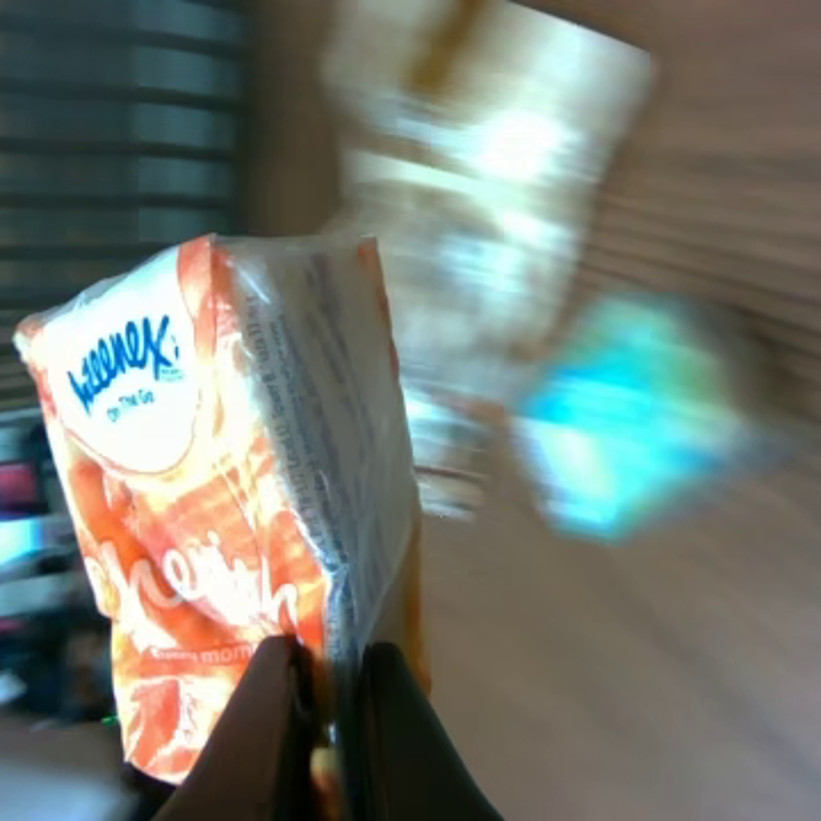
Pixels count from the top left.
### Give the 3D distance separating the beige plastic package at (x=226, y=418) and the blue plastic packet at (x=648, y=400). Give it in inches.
5.9

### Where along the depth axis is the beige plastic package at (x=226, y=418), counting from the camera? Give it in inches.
3.5

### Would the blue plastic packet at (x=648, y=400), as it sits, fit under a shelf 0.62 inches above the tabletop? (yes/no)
No

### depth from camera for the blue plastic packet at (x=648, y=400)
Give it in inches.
8.0

